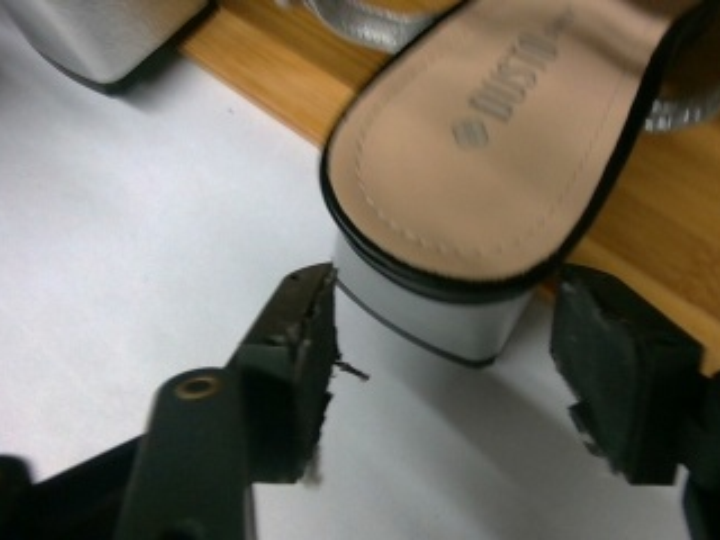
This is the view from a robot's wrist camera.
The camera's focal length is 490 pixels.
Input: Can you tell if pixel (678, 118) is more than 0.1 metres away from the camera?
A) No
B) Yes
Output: B) Yes
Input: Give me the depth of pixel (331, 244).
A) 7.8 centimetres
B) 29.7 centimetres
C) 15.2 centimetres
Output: C) 15.2 centimetres
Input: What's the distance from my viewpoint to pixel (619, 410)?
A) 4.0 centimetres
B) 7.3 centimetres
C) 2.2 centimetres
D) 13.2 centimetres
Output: B) 7.3 centimetres
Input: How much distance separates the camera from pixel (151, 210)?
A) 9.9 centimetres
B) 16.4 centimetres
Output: B) 16.4 centimetres
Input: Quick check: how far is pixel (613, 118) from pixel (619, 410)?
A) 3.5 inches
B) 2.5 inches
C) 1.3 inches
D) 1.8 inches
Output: B) 2.5 inches
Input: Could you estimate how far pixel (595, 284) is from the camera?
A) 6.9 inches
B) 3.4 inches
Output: B) 3.4 inches
